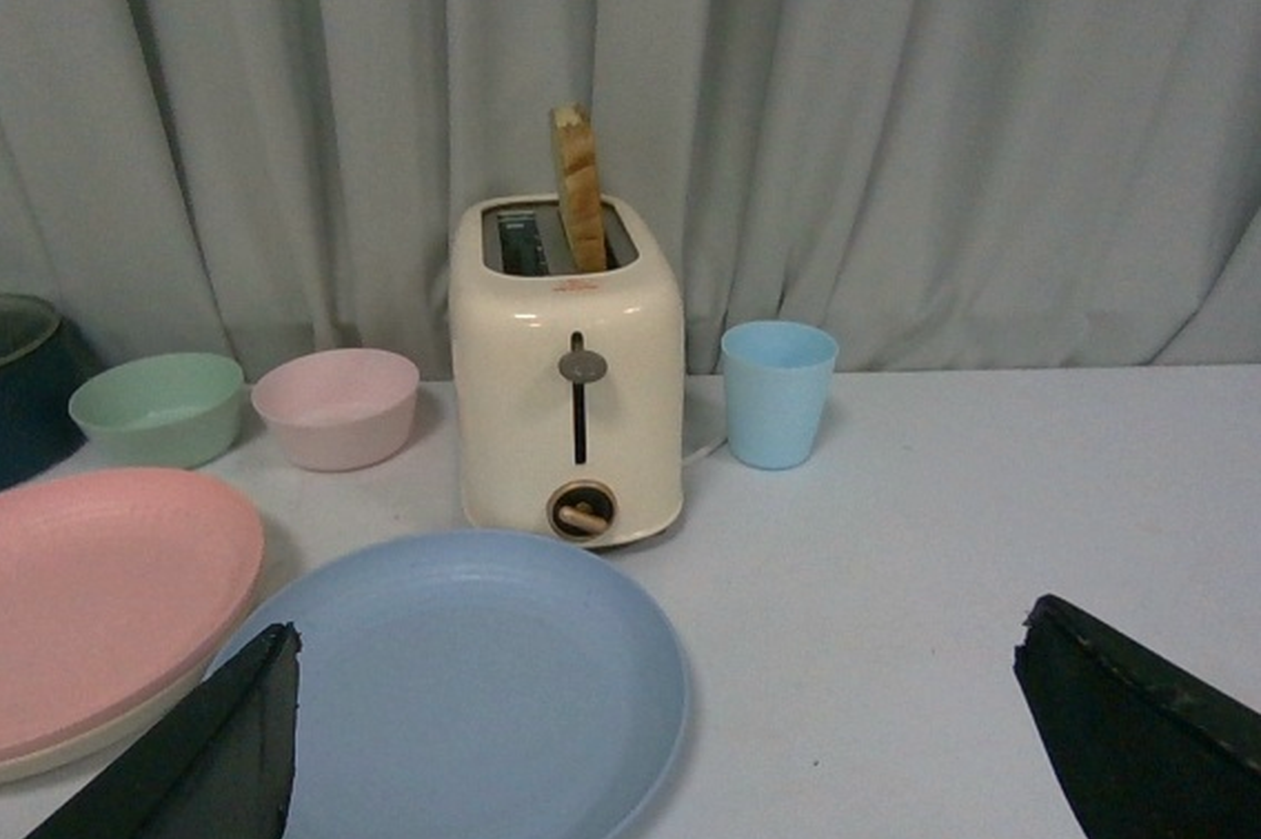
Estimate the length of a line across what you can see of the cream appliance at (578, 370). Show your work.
True size ≈ 12.4 cm
Endpoints: (454, 370), (682, 370)
Apparent size = 682 - 454 = 228 px
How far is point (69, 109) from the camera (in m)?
0.58
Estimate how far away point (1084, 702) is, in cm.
8.8
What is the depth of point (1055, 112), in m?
0.59
